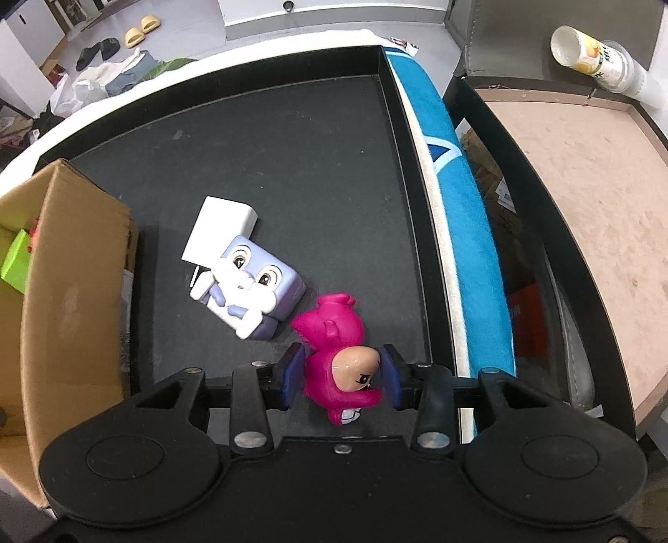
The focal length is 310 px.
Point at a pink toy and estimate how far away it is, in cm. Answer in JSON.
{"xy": [339, 370], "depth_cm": 12.7}
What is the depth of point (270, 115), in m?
0.233
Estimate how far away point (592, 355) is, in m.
0.180
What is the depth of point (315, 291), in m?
0.197
